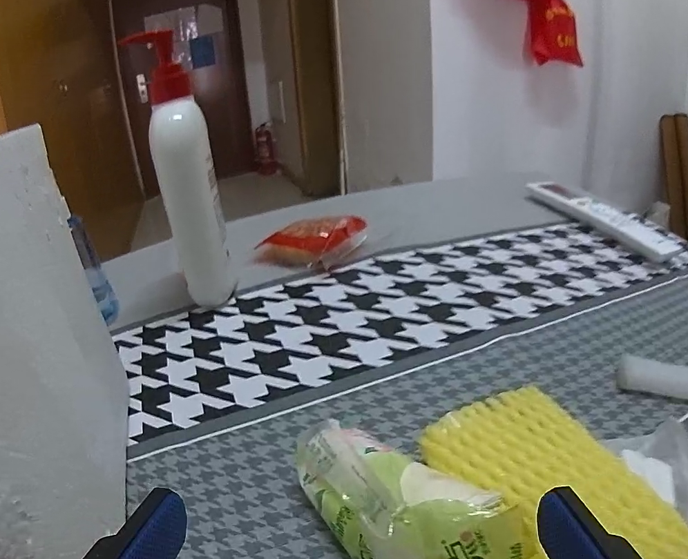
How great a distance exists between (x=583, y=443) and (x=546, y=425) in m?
0.017

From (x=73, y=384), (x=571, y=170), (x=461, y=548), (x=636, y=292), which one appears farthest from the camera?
(x=571, y=170)

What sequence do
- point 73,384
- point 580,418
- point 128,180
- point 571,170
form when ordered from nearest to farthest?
point 73,384 → point 580,418 → point 571,170 → point 128,180

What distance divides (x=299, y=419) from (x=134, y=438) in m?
0.091

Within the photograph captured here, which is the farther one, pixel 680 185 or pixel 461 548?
pixel 680 185

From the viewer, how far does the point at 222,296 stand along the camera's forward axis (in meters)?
0.294

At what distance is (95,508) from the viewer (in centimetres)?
12.6

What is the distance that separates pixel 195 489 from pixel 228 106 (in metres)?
3.732

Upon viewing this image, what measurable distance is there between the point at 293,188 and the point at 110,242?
1.472m

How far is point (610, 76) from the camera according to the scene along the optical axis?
4.541 feet

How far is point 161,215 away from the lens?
2963 millimetres

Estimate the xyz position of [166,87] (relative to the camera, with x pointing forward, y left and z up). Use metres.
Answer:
(0.241, 0.114, 0.130)

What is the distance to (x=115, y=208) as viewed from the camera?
2265mm

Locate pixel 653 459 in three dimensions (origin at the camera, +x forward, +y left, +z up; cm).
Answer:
(14.1, -14.0, -7.3)

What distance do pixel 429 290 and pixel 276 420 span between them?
0.145 meters

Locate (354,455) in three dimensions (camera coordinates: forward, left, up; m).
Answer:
(0.136, -0.003, -0.060)

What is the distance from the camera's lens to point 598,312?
0.842 ft

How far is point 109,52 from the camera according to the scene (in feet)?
8.654

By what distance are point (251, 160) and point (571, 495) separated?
3870 millimetres

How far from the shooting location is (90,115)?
6.382 ft

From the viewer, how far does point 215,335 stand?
0.266 meters

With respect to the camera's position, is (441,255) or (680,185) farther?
(680,185)
